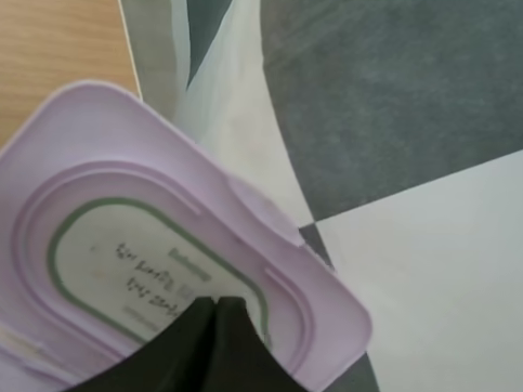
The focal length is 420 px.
Prompt: What's the depth to the spot at column 349, row 205?
a) 74 millimeters b) 147 millimeters
Response: b)

Prompt: Find the distance between the spot at column 136, row 24 and the camera.
a) 115 millimeters b) 228 millimeters
Response: b)

Prompt: What is the Euclidean distance between the spot at column 349, row 205 and the spot at column 404, row 27?
a) 15 millimeters b) 30 millimeters c) 118 millimeters d) 60 millimeters
Response: d)

Prompt: Estimate how far from the lens the spot at column 339, row 136 is.
a) 149 millimeters b) 246 millimeters
Response: a)

Prompt: I'd like to know how much farther the spot at column 306, row 154 is than the spot at column 404, row 27 from where the camera is.
a) 31 millimeters b) 17 millimeters
Response: a)

Prompt: From this vantage point, how far off is the spot at column 208, row 71?
a) 208 millimeters b) 32 millimeters c) 112 millimeters d) 60 millimeters
Response: a)

Prompt: Please tell me the depth of the spot at column 5, row 118 as seen from the camera.
a) 178 millimeters b) 88 millimeters c) 361 millimeters d) 732 millimeters
Response: a)

Prompt: how far between the spot at column 208, row 71 and the spot at column 339, row 136
a) 385 millimeters b) 186 millimeters c) 90 millimeters
Response: c)

